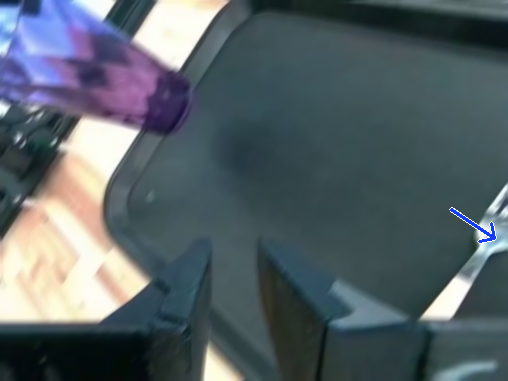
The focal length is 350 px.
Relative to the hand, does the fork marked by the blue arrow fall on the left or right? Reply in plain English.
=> Right for the fork marked by the blue arrow.
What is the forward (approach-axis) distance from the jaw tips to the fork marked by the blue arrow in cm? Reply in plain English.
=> The fork marked by the blue arrow is 11.3 cm ahead.
